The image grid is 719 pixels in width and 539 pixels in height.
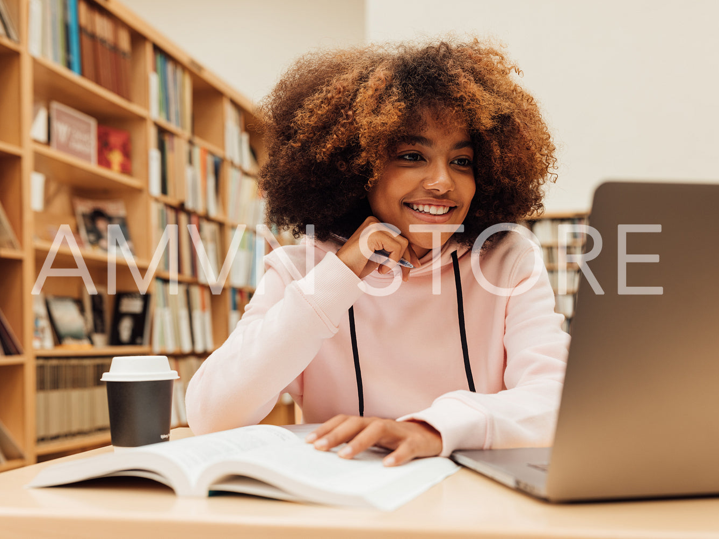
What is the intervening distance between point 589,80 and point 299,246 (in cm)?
432

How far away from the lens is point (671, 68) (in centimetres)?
479

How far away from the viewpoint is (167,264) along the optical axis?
329cm

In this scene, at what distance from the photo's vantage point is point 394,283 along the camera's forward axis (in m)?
1.22

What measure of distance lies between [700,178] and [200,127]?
354cm

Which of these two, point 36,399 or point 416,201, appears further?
point 36,399

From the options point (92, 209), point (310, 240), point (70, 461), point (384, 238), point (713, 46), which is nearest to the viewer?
point (70, 461)

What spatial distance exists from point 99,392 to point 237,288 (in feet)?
4.49

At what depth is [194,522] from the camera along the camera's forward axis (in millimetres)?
397

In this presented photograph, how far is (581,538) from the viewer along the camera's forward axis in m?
0.37

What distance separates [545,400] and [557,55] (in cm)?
467

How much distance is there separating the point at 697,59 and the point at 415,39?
4.29 meters

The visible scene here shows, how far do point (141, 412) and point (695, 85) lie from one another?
5.07 metres

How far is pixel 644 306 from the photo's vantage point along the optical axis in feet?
1.36

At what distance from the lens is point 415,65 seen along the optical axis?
1.21 metres

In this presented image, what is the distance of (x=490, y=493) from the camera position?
0.50 meters

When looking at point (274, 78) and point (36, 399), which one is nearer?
point (36, 399)

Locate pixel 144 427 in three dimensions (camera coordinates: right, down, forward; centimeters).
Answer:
(-26, 19, 79)

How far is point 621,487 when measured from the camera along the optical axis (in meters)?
0.45

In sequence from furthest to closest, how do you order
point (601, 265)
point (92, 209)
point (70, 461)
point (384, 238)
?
point (92, 209), point (384, 238), point (70, 461), point (601, 265)

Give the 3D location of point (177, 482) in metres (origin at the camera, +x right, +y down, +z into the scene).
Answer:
(-0.14, 0.16, 0.49)

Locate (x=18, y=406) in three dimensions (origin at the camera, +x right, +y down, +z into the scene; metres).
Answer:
(-1.22, 0.49, 2.30)

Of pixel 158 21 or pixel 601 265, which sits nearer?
pixel 601 265
